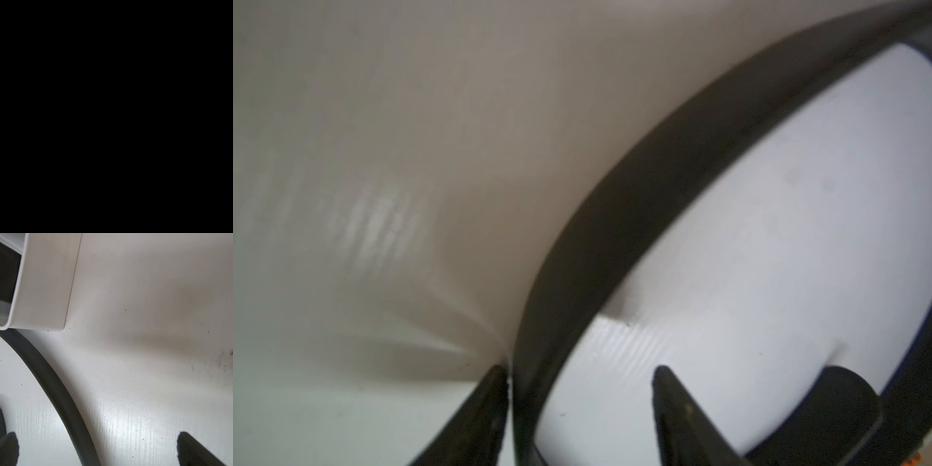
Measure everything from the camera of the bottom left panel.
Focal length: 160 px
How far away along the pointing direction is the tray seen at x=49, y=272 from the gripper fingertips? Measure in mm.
100mm
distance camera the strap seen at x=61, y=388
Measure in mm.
194mm
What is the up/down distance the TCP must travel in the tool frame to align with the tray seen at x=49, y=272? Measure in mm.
83mm up
